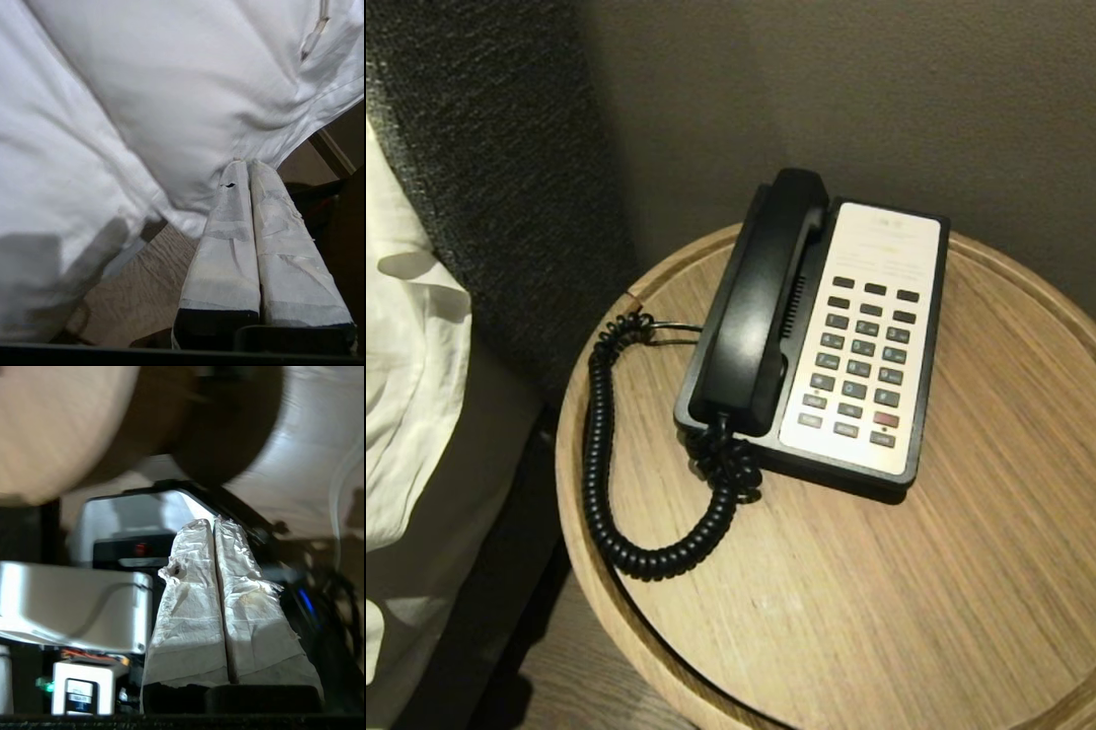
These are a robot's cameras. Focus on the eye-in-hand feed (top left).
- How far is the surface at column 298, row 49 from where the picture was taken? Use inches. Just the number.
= 11.7
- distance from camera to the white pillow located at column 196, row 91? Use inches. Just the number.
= 10.5
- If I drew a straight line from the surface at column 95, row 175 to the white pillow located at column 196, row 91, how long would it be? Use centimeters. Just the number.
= 11.5
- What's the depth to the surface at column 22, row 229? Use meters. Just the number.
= 0.277
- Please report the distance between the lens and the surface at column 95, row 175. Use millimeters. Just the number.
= 298
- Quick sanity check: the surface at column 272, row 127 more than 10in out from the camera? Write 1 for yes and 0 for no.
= 1
